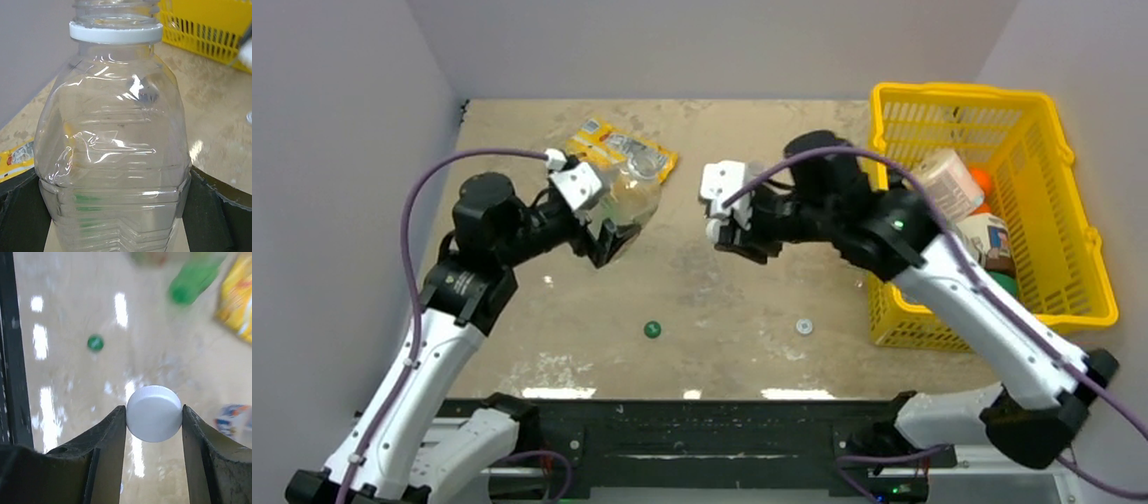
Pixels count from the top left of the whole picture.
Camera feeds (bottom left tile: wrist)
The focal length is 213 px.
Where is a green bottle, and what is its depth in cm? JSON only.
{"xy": [192, 281], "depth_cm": 36.7}
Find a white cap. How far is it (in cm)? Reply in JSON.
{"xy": [153, 413], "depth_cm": 13.7}
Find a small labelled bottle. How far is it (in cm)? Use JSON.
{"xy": [249, 420], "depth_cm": 32.0}
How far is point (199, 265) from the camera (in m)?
0.345
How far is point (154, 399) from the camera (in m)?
0.133
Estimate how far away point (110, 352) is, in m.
0.419
